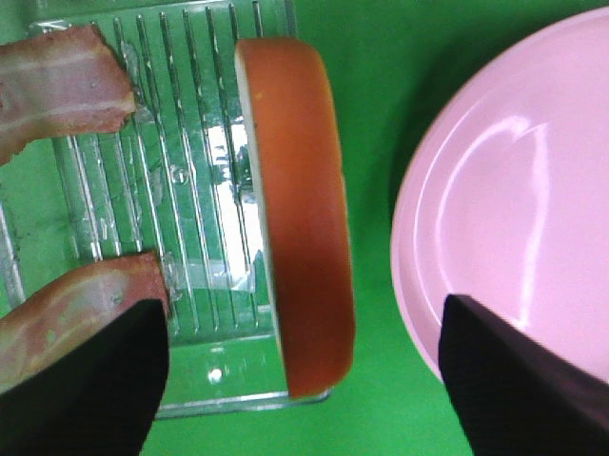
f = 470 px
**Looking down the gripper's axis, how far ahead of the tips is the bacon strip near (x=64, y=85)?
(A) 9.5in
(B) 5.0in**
B

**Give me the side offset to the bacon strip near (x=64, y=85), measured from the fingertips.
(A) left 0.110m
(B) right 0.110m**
A

